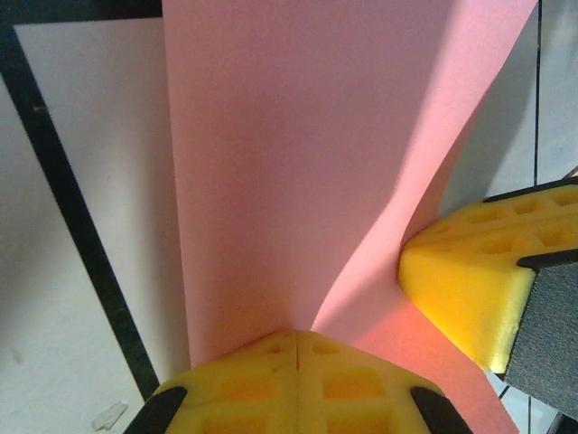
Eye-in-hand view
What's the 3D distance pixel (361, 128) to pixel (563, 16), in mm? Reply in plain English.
It comes to 159 mm.
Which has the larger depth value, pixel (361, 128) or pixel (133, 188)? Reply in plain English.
Pixel (361, 128) is the more distant one.
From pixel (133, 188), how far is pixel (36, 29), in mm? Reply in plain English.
Estimated: 28 mm.
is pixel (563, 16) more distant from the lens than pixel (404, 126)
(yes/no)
yes
